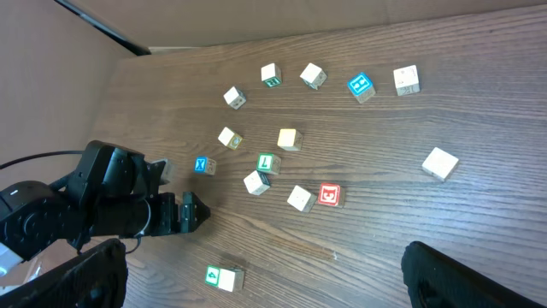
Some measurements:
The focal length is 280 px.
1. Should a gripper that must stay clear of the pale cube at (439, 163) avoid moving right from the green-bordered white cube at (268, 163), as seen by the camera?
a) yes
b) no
a
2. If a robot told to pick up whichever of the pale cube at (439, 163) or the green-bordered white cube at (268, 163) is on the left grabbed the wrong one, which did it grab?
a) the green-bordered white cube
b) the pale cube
b
